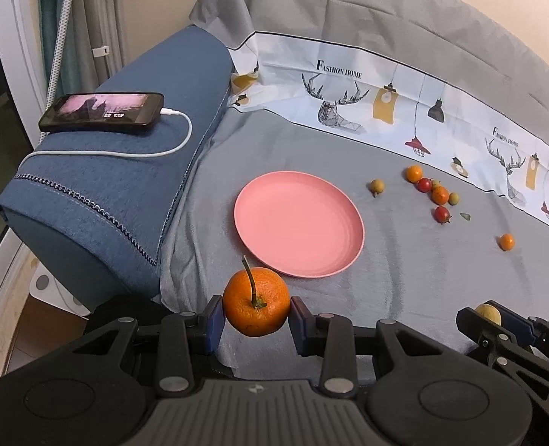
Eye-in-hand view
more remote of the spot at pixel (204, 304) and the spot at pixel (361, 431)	the spot at pixel (204, 304)
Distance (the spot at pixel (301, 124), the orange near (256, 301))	0.565 meters
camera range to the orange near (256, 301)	0.128 meters
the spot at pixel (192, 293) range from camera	0.327 meters
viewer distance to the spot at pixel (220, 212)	0.411 meters
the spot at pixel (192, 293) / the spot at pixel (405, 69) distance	0.746 meters
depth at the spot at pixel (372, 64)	0.626 meters
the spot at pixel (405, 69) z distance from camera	0.623 meters
